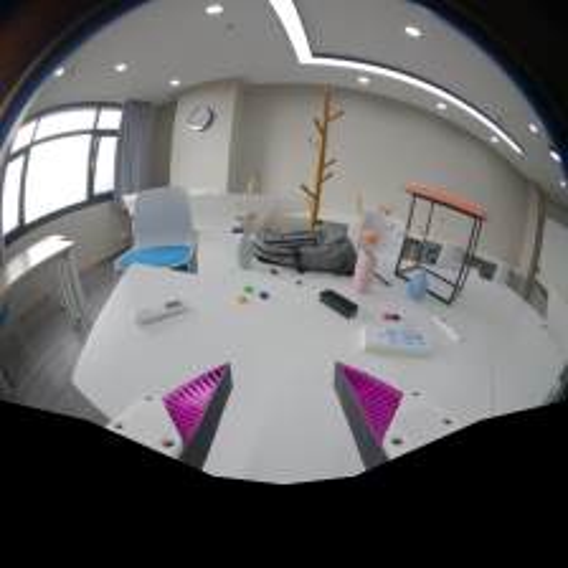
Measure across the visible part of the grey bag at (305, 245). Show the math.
Physical span ≈ 17.4 cm
Edge pixels: (305, 232), (305, 270)
Span in the image = 270 − 232 = 38 px
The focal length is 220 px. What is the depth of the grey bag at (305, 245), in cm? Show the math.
Distance = focal length × physical span ÷ span in the image = 220 × 17.4 ÷ 38 = 100.7 cm
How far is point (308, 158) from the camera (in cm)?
263.2
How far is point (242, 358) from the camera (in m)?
0.468
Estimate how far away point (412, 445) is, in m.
0.055
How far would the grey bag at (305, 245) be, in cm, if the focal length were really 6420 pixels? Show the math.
Distance = focal length × physical span ÷ span in the image = 6420 × 17.4 ÷ 38 = 2939.7 cm
